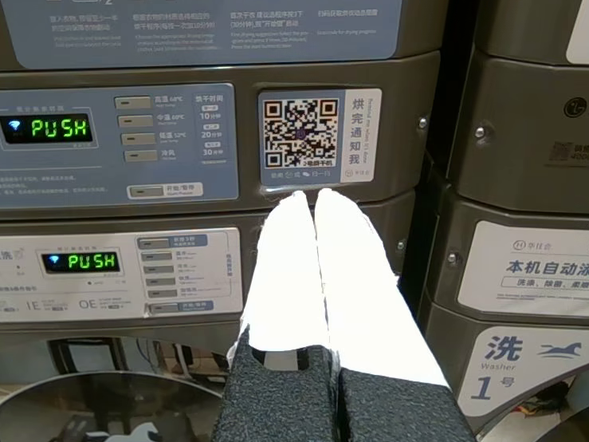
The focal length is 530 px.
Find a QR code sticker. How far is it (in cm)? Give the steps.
Location: (301, 120)
Edge pixels: (263, 133), (338, 133)
Apparent span = 338 - 263 = 75 px
True span ≈ 6.3 cm
Distance from the camera = focal length × true span / apparent span = 530 × 6.3 / 75 = 44.5 cm
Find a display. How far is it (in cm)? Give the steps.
Location: (42, 128)
Edge pixels: (3, 130), (90, 127)
Apparent span = √((90 - 3)² + (130 - 127)²) = 87 px
True span ≈ 6.9 cm
Distance from the camera = focal length × true span / apparent span = 530 × 6.9 / 87 = 42.0 cm
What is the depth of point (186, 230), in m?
0.479
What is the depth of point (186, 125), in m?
0.419
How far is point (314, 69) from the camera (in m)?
0.405
